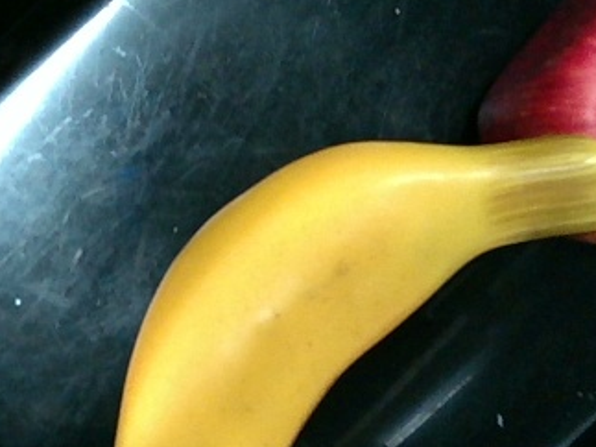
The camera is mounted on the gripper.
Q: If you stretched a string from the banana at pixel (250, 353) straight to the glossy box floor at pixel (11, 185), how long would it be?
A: around 110 mm
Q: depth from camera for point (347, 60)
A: around 218 mm
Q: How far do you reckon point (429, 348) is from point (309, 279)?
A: around 118 mm
